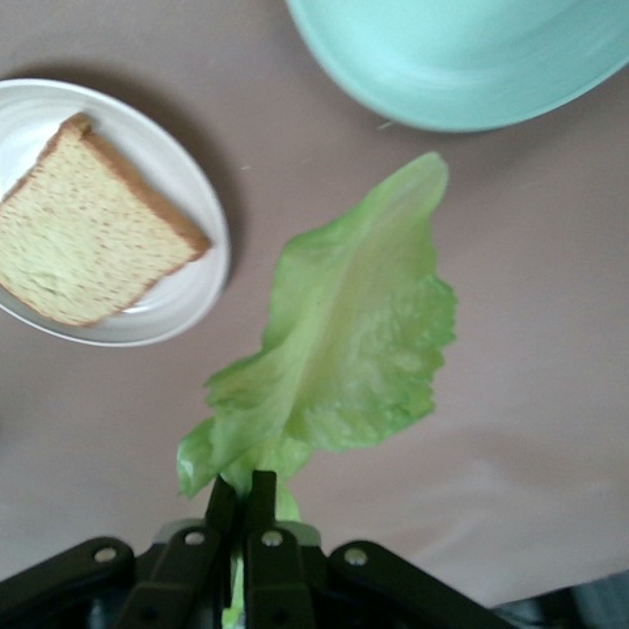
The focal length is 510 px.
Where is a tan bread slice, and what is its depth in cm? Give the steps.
Pixel: (79, 239)
Opposite edges: (22, 178), (140, 297)
Size in pixels = sqrt((140 - 22)^2 + (297 - 178)^2) = 168 px
Real size: about 10.9 cm
Depth = focal length * real size / size in pixels = 510 * 10.9 / 168 = 33.1 cm
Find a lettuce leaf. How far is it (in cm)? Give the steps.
Pixel: (338, 376)
Opposite edges: (276, 471), (446, 177)
Size in pixels = sqrt((446 - 276)^2 + (471 - 177)^2) = 340 px
Real size: about 9.4 cm
Depth = focal length * real size / size in pixels = 510 * 9.4 / 340 = 14.1 cm
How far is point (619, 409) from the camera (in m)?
0.451
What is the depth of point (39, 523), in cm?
66.5
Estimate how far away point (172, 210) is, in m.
0.334
